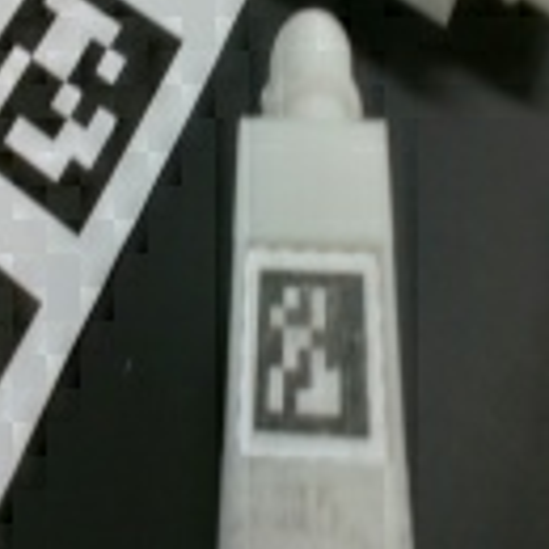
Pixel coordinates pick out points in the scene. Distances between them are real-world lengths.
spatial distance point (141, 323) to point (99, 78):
0.050 meters
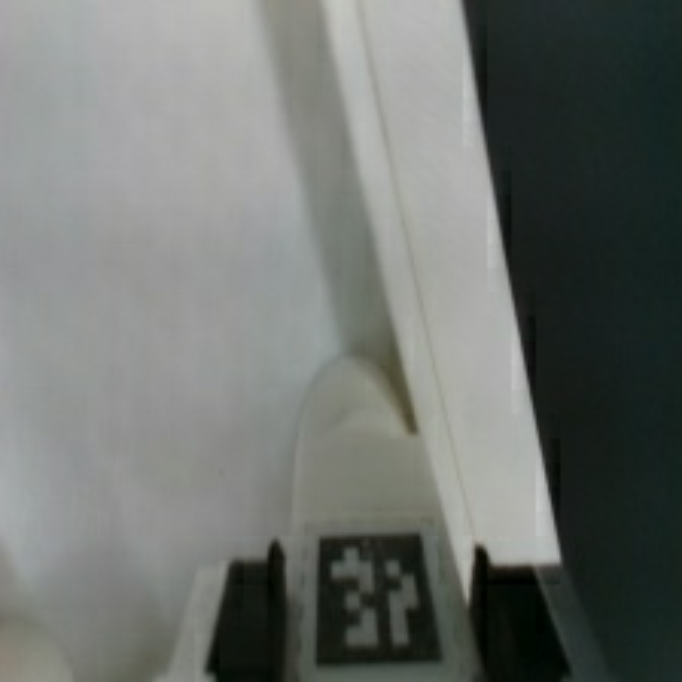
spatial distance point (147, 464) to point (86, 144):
0.055 meters
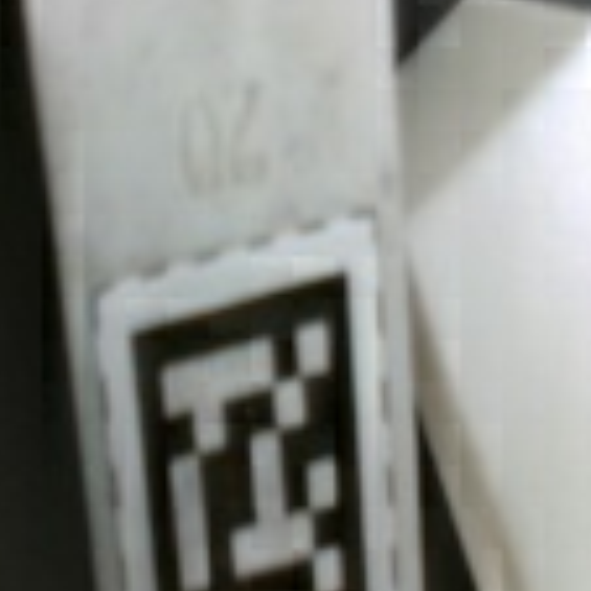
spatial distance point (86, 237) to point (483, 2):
0.051 meters
